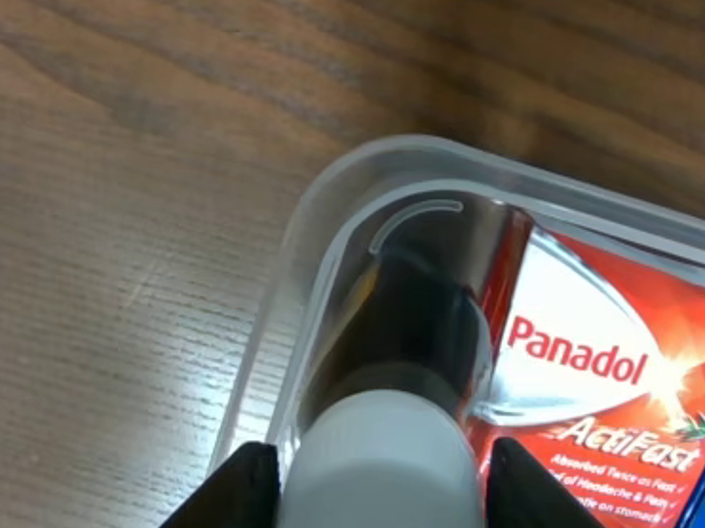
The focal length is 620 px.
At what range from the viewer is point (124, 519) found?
8.48 inches

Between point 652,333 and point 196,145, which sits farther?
point 196,145

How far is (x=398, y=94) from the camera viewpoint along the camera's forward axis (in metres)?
0.180

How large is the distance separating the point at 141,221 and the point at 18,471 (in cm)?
10.0

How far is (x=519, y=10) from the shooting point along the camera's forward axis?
0.174 meters

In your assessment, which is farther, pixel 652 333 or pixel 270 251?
pixel 270 251

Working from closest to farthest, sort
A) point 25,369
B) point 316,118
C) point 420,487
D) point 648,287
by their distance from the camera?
1. point 420,487
2. point 648,287
3. point 316,118
4. point 25,369

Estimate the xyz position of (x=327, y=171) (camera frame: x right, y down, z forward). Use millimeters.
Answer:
(-7, -28, 186)

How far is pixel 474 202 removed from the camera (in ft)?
0.578

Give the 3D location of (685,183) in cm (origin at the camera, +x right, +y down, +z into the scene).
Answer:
(10.1, -2.5, 18.4)

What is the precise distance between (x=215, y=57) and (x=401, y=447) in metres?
0.140

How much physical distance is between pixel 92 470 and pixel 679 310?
190 mm

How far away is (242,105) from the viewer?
183 millimetres

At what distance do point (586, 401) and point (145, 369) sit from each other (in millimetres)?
135

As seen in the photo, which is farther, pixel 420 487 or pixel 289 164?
pixel 289 164

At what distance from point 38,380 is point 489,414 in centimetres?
14.6

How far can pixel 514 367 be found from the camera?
0.510 ft

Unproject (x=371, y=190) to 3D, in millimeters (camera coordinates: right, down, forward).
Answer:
(6, -22, 187)

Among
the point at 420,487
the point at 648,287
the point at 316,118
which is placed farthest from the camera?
the point at 316,118

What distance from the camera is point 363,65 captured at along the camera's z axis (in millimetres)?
179

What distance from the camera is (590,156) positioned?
18.2 cm

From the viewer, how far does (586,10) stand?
0.569ft

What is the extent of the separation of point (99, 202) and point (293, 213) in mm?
60
